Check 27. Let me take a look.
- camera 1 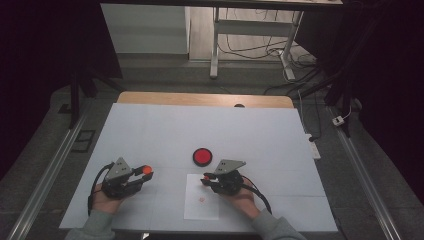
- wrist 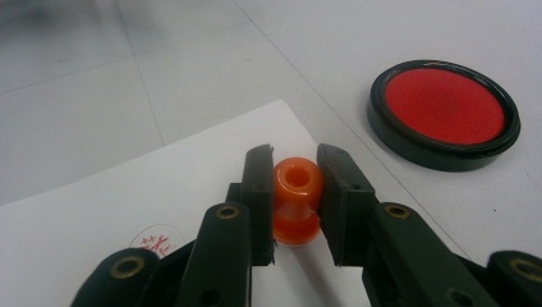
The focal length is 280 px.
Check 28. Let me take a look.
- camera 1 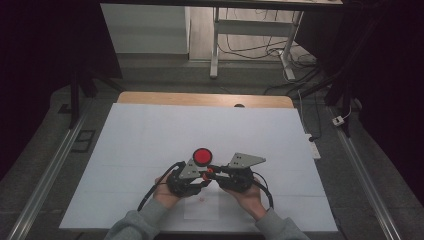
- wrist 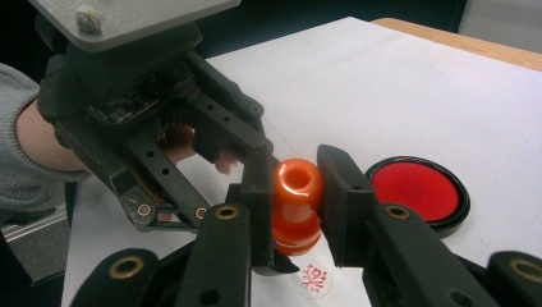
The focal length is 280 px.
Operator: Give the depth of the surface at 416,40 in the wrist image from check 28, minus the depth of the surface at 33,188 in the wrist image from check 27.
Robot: 29 centimeters.
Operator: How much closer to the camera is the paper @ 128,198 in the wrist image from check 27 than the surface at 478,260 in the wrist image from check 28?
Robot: 4 centimeters.
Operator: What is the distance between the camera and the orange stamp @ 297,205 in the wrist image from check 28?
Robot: Roughly 9 centimeters.
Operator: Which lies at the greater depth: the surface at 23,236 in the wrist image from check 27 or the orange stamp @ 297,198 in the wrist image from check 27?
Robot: The surface at 23,236 in the wrist image from check 27.
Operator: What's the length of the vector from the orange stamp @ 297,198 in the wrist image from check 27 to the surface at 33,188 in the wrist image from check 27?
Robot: Roughly 13 centimeters.
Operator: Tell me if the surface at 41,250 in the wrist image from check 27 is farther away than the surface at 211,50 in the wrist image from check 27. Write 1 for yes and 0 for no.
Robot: 0
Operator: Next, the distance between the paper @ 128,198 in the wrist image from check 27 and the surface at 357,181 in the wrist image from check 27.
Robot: Roughly 10 centimeters.
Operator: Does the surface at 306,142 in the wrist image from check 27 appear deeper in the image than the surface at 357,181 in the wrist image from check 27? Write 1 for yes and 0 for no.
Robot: 1
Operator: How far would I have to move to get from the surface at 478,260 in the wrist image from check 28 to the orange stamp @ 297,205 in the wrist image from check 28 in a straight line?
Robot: Roughly 15 centimeters.
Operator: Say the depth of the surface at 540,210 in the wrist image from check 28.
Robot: Roughly 18 centimeters.
